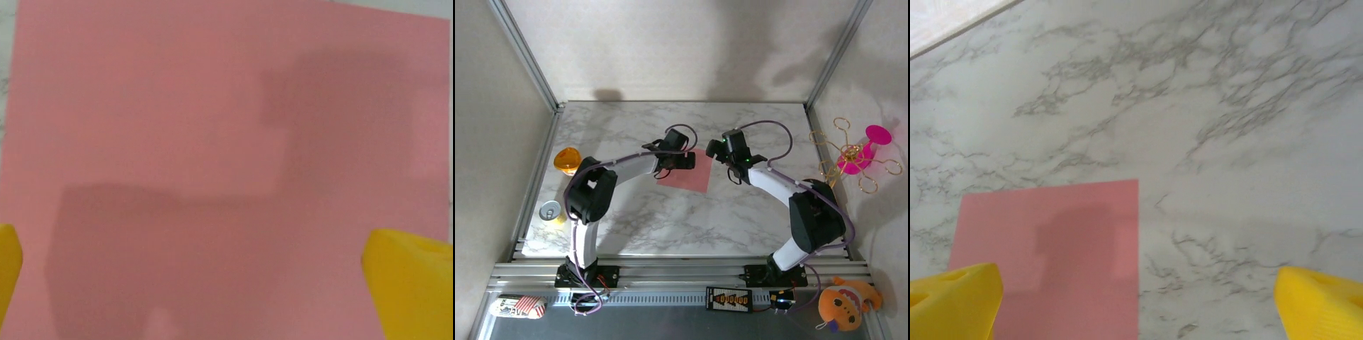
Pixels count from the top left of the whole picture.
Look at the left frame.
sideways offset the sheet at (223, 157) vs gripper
1.3 cm to the right

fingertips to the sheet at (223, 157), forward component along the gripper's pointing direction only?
5.2 cm

